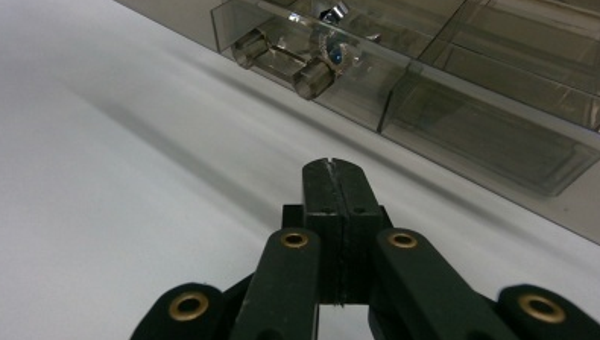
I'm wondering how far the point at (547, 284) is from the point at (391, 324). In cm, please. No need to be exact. Close to 12 cm.
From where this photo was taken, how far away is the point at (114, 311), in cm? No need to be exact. 13 cm or so.
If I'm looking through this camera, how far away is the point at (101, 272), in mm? Approximately 138 mm.
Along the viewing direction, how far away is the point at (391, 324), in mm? 67 mm.
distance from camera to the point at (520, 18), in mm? Looks like 237 mm.
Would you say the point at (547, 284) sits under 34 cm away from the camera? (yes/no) yes
